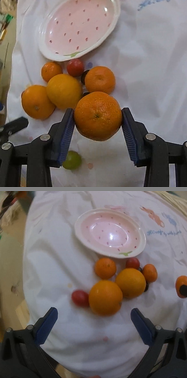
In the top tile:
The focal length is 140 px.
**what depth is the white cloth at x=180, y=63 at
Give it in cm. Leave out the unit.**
15.9

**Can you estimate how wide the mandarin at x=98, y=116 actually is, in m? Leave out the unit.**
0.038

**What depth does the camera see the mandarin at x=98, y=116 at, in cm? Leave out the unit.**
9.6

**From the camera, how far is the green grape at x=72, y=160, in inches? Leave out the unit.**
6.8

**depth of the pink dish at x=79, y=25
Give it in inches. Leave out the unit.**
11.3

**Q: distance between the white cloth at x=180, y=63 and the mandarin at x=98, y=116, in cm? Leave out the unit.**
13.6

